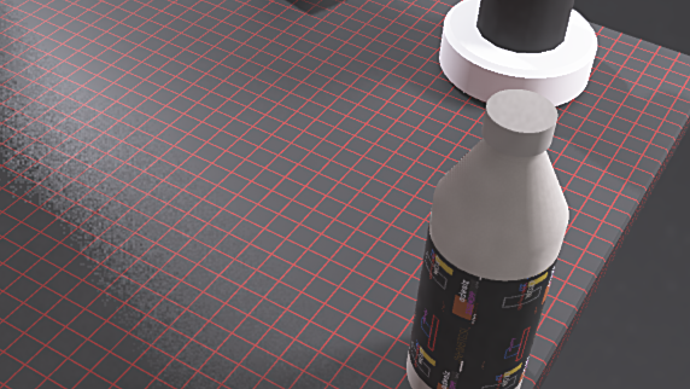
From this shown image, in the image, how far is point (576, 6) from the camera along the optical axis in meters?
2.13

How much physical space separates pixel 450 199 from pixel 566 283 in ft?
0.59

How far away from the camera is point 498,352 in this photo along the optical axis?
1.592 feet

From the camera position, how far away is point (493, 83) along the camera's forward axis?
70.6 cm

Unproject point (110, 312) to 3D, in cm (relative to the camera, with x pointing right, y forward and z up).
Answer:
(-13.1, 56.0, -6.6)

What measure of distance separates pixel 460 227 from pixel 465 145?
0.824ft

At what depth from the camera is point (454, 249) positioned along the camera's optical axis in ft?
1.48

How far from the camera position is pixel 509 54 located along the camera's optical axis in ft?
2.33

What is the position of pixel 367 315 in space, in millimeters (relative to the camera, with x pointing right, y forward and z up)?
(13, 570, -69)

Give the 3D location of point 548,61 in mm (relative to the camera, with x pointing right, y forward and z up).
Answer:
(142, 706, 93)

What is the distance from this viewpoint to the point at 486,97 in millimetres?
716

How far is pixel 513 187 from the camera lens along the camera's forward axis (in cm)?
43.1

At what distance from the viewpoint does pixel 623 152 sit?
2.269 feet

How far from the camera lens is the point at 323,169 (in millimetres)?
661
